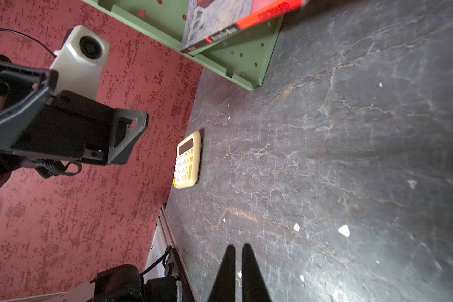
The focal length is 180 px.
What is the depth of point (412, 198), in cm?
12.4
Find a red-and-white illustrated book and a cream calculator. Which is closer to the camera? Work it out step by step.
Red-and-white illustrated book: at (232, 22), depth ≈ 10.6 cm
Cream calculator: at (188, 162), depth ≈ 43.5 cm
Compare the depths: 10.6 < 43.5
Closer: red-and-white illustrated book
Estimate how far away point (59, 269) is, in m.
0.516
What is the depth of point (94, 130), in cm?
20.9
